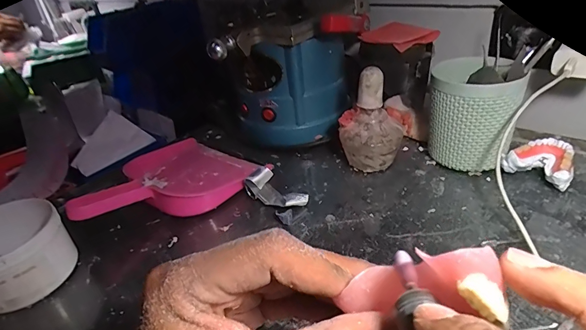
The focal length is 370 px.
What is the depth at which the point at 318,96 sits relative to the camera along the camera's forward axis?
50.3 cm

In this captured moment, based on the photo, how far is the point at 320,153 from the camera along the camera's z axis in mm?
503

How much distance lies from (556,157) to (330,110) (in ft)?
0.88

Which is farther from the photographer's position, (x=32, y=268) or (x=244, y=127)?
(x=244, y=127)

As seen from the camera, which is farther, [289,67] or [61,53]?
[61,53]

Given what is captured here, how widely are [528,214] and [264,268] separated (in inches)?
12.90

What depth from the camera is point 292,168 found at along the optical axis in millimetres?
483

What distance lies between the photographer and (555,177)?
0.37 m

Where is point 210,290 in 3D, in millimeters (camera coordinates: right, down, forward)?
(-31, 47, 140)

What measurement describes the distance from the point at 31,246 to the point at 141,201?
11.9cm

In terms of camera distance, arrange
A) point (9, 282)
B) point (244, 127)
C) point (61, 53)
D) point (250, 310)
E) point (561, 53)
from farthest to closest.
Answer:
point (61, 53) → point (244, 127) → point (561, 53) → point (9, 282) → point (250, 310)

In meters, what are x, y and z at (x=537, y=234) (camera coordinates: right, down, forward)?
(0.222, 0.064, 0.336)

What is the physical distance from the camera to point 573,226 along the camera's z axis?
343mm

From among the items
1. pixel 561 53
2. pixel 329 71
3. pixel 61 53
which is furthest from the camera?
pixel 61 53

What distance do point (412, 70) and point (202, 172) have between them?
1.013 ft

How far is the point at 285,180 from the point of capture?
18.23 inches

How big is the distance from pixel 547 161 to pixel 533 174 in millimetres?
23

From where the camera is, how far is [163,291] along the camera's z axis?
0.14 meters

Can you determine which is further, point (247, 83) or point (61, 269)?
point (247, 83)

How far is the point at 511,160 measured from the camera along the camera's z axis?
0.40 m

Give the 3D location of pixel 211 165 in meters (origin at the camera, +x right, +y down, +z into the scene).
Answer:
(-0.110, 0.000, 0.502)

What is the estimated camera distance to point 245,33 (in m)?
0.44

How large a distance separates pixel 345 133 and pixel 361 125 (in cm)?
2.3
